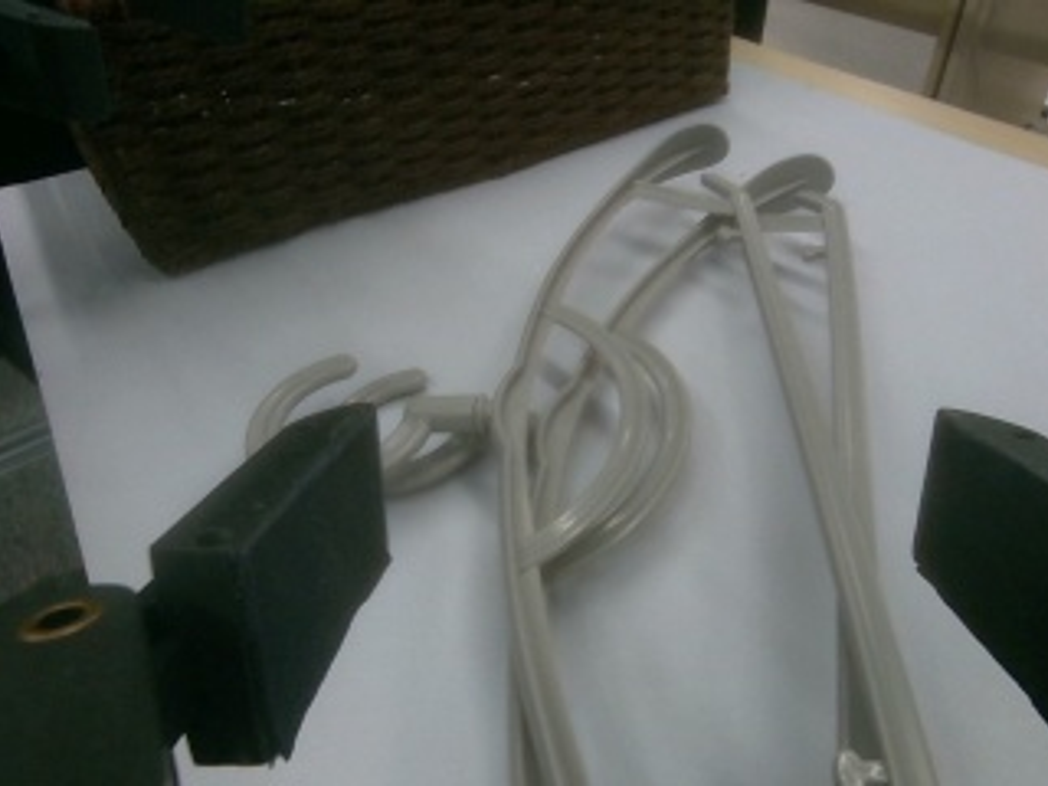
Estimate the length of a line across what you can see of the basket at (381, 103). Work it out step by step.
Real size ≈ 37.1 cm
Edges: (82, 152), (726, 72)
Size in pixels = √((726 - 82)² + (152 - 72)²) = 649 px
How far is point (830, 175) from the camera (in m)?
0.369
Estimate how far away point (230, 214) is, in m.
0.340
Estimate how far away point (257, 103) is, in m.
0.322
